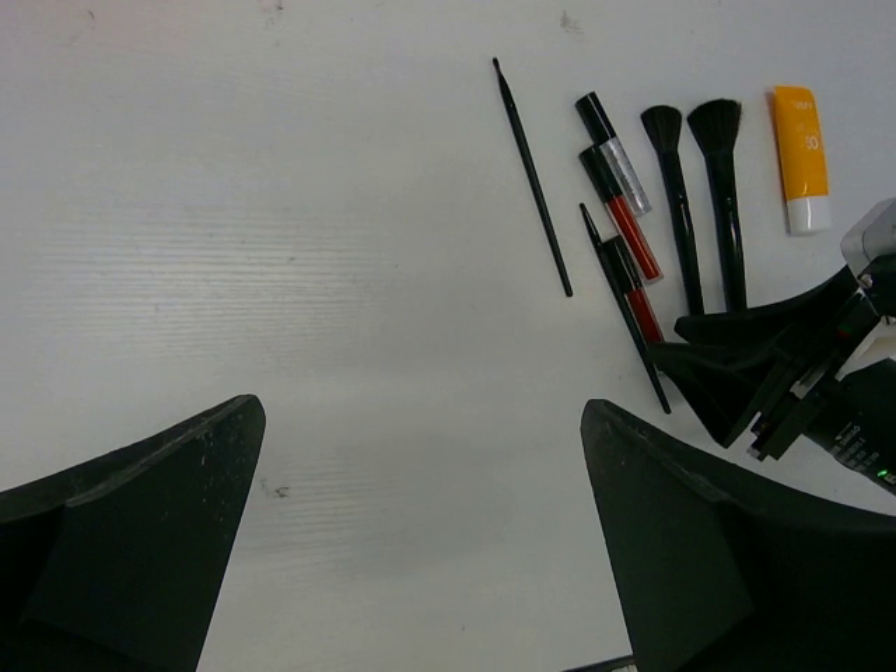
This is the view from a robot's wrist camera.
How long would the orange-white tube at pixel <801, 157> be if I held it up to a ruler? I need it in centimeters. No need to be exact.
11

